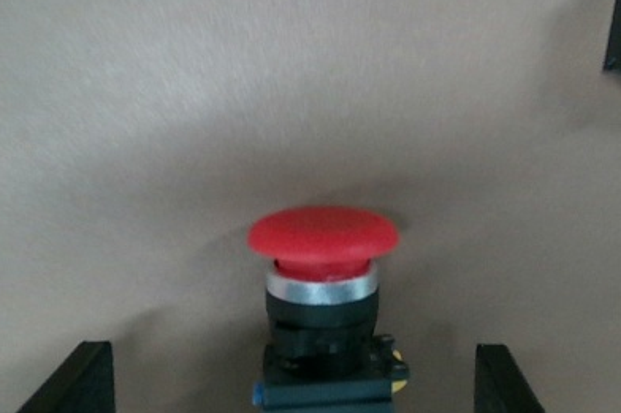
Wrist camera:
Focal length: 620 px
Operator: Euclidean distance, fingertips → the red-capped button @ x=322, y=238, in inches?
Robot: 1.4
